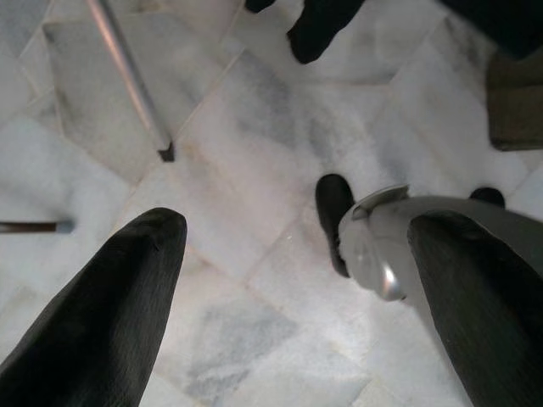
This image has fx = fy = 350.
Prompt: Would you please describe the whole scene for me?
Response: The camera looks down at a pale, grey-veined stone floor, with two dark gripper fingers reaching in from the bottom corners. A curved grey object with dark ends stands at the right, and thin leg-like objects show at the left. Other dark shapes and a brownish block-like object are partly visible along the top and right edges.

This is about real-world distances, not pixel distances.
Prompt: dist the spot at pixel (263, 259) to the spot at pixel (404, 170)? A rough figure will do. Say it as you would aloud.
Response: Twelve inches

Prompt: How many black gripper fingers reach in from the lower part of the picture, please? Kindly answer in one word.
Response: Two

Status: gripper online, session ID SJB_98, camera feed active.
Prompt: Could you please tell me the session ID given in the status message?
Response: The session ID is SJB_98.

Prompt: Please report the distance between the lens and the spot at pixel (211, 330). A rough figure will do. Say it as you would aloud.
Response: Twenty-five inches

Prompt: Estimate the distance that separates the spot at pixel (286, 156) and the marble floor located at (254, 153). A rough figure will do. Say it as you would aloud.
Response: Two inches

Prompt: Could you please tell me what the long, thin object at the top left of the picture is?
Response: A metal pole or leg with a dark tip

